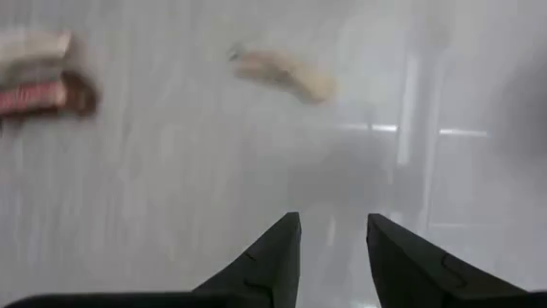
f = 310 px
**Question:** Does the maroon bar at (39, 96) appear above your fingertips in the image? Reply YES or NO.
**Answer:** YES

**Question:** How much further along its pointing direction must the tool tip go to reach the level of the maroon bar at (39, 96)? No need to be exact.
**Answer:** 14 cm

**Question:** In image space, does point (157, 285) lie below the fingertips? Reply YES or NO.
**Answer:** YES

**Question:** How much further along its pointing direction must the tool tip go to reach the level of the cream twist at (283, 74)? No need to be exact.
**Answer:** 15 cm

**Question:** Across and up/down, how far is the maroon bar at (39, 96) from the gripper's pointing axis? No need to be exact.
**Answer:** Left by 21 cm / up by 3 cm

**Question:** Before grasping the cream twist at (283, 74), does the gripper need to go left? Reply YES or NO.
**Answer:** YES

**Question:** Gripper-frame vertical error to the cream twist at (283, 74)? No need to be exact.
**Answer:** Up by 4 cm

